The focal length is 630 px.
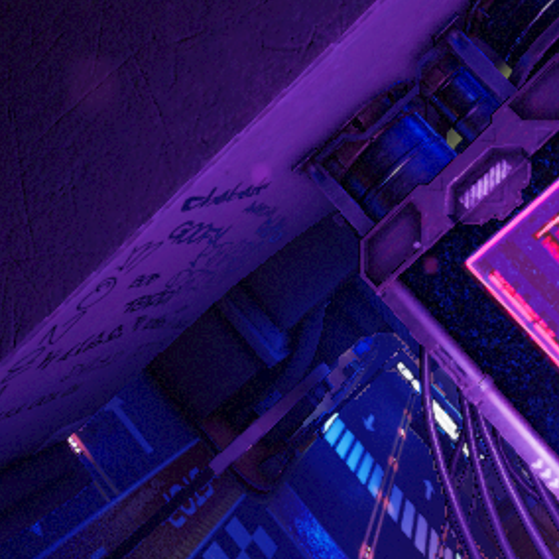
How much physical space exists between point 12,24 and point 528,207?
5.08 metres

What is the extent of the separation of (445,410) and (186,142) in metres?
20.4

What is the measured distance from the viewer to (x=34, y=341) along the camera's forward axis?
6198mm

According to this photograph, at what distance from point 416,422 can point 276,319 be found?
6562 mm

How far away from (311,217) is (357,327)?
1695 centimetres

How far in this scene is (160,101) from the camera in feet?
18.3

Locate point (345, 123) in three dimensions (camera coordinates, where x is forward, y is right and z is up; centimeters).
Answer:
(712, 79, 183)

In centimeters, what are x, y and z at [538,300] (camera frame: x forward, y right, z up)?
(583, 251, -19)

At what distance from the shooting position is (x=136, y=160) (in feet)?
18.6

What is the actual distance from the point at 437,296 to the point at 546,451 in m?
1.80

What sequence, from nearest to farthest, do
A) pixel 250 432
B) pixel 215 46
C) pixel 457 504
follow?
1. pixel 215 46
2. pixel 457 504
3. pixel 250 432

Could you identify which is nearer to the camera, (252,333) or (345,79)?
(345,79)

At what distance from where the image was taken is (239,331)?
2370 cm

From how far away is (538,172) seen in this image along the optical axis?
563cm

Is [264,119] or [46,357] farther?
[46,357]

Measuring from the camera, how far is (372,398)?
45293 millimetres

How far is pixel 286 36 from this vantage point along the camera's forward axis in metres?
5.24

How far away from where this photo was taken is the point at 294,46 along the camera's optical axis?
5.23 meters

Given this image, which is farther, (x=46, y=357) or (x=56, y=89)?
(x=46, y=357)

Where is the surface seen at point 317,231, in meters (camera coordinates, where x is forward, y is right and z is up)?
(23.41, 1.53, 1.87)

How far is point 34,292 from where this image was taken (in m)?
6.01

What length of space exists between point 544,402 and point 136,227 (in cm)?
417

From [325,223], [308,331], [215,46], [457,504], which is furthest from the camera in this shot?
[308,331]
